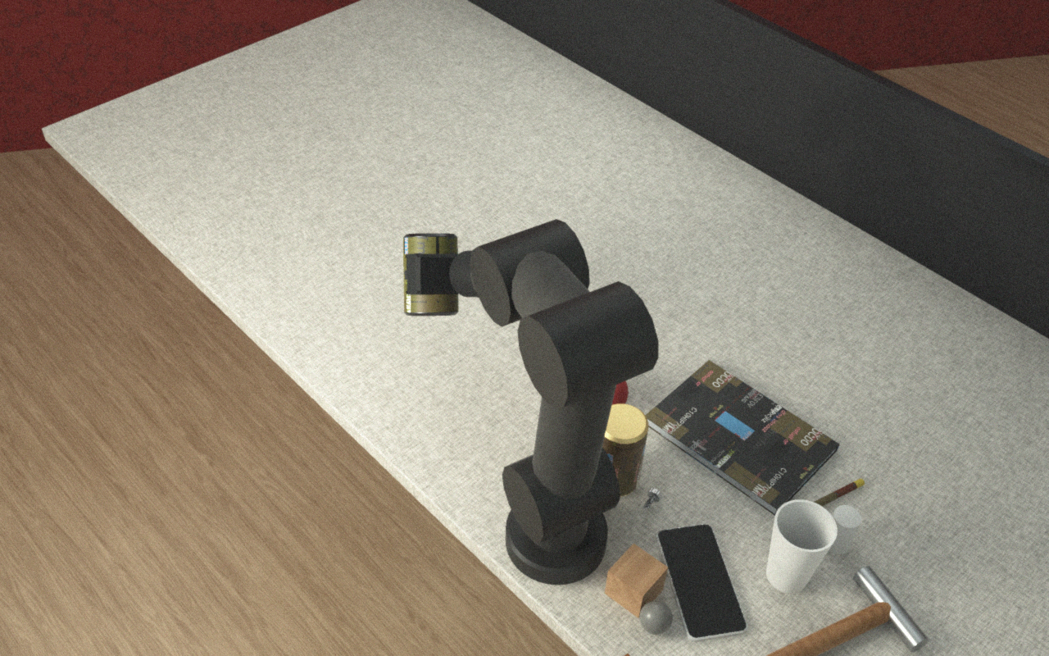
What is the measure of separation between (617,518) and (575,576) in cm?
11.7

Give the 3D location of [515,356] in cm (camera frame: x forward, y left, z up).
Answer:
(162.0, 1.4, -4.3)

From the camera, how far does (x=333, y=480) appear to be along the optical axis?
2.561 m

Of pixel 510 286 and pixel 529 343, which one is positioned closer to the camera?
pixel 529 343

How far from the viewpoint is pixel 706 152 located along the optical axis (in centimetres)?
199.5

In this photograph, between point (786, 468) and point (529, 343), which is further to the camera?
point (786, 468)

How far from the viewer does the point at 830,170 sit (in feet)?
6.035

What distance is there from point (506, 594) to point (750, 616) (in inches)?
43.65

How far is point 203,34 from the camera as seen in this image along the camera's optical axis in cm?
327.6

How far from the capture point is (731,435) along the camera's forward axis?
4.940 ft

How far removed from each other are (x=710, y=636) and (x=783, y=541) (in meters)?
0.146

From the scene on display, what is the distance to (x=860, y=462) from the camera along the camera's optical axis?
4.914 ft

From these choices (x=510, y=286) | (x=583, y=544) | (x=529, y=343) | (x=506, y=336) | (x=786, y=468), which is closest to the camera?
(x=529, y=343)

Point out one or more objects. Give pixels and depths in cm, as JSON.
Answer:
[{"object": "book", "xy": [742, 435], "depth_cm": 150.5}, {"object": "block", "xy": [635, 580], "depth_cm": 129.6}]

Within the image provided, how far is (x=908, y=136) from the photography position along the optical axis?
5.549 feet

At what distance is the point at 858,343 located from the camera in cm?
166.0

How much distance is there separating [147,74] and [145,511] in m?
1.502

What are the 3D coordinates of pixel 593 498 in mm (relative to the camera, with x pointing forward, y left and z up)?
(1270, -82, -201)
